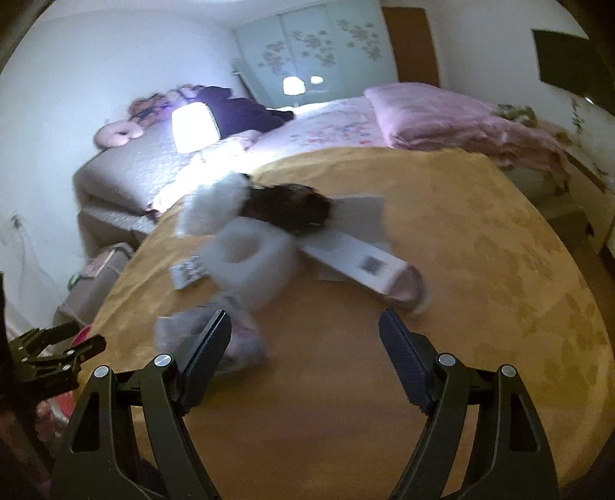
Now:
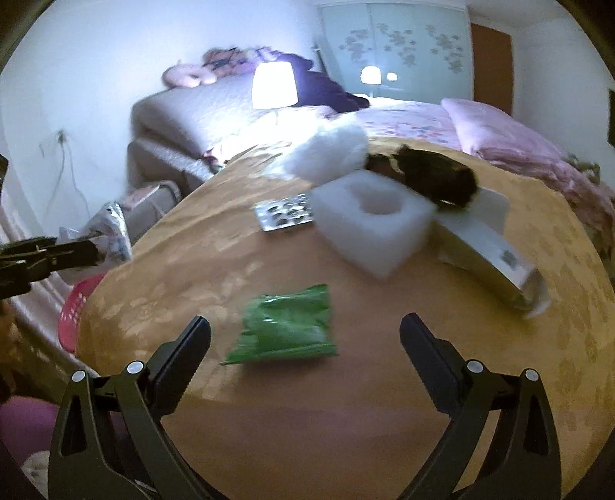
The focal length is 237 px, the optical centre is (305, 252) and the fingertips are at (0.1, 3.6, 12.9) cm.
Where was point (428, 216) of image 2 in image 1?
[283, 248]
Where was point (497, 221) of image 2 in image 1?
[370, 225]
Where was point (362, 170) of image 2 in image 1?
[236, 218]
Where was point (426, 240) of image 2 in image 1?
[297, 266]
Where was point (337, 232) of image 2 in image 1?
[218, 282]
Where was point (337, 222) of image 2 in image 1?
[213, 275]
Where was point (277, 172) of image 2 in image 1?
[181, 233]
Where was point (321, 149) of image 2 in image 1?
[204, 207]
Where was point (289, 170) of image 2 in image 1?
[187, 232]
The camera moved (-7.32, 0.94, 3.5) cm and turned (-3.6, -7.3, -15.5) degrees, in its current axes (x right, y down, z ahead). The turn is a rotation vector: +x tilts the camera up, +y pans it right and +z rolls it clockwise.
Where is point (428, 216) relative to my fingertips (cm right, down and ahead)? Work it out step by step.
Same point in image 1: (283, 248)
Lens distortion: too large to triangulate
Depth by eye ≈ 14.5 cm
Right of the camera ≈ 8.3 cm
Down from the camera ≈ -2.5 cm
Offset = (right, down, depth) - fingertips = (8.3, -2.5, 14.5) - (0.1, 3.6, 12.9) = (8.2, -6.1, 1.6) cm
Would closing now pinch that exact spot? no
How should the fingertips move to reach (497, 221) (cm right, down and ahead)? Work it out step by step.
Same point in image 1: (370, 225)
Lens distortion: too large to triangulate
Depth by eye ≈ 15.3 cm
Right of the camera ≈ 16.5 cm
Down from the camera ≈ -2.7 cm
Offset = (right, down, depth) - fingertips = (16.5, -2.7, 15.3) - (0.1, 3.6, 12.9) = (16.4, -6.3, 2.4) cm
Would closing now pinch that exact spot? no
